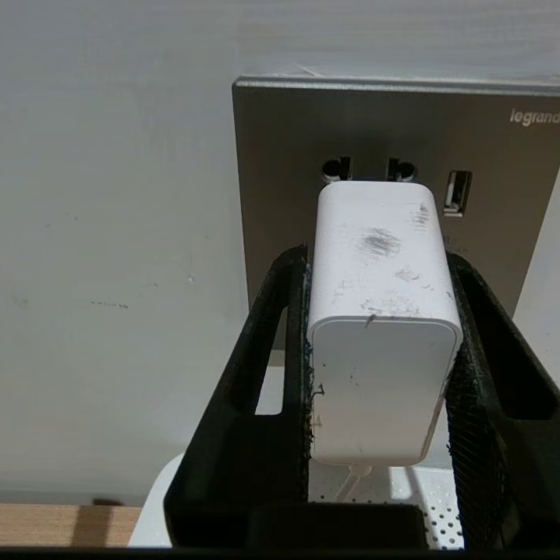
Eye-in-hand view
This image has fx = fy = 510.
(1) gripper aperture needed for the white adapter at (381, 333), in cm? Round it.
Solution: 3 centimetres
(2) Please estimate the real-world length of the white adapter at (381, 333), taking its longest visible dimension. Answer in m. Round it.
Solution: 0.07 metres
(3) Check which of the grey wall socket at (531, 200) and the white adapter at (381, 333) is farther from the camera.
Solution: the grey wall socket
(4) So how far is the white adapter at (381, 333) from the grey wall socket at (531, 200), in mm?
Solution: 69 millimetres
